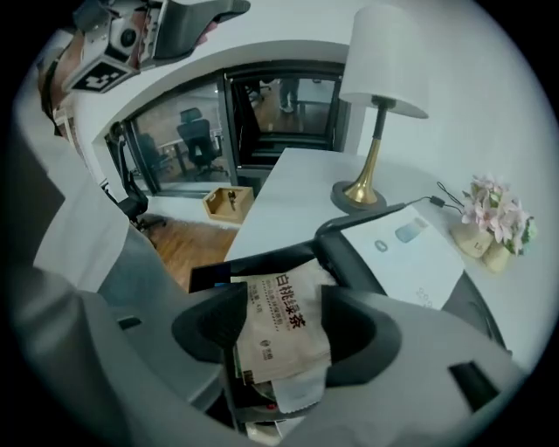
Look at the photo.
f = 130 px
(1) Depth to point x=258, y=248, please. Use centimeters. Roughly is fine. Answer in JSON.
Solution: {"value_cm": 19}
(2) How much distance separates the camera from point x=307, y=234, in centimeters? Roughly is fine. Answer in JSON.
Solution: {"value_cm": 21}
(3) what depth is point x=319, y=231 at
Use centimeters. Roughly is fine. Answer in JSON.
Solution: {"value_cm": 12}
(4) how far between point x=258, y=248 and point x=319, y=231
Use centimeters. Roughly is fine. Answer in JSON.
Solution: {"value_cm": 10}
